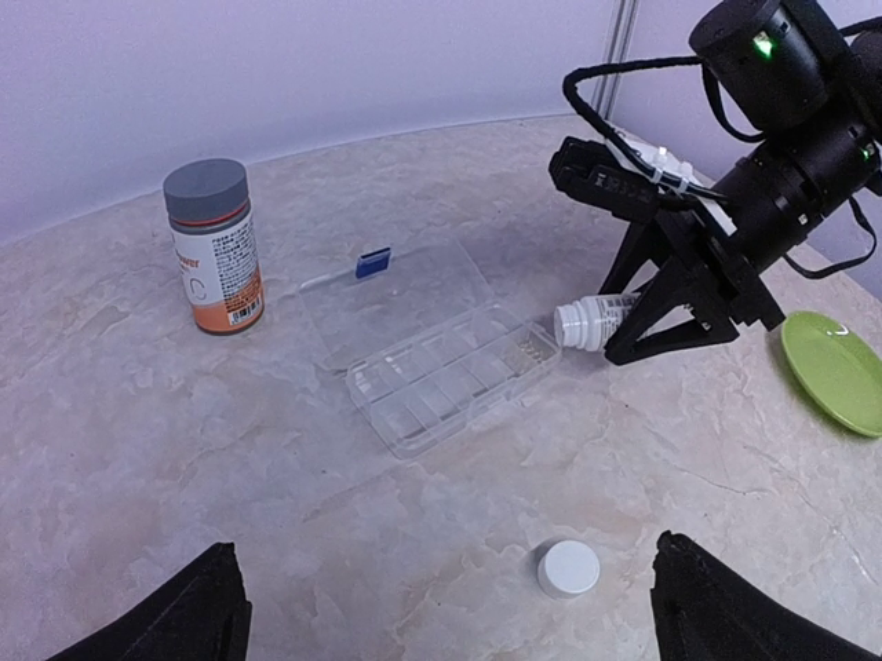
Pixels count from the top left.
> find the forward offset of the white cap @ (571, 565) from the fingertips along the gripper's axis
No need to be exact.
The white cap @ (571, 565): 8 cm.
> Estimate the left/right move needed to align the gripper with the white cap @ (571, 565). No need to be exact.
Around 6 cm right.
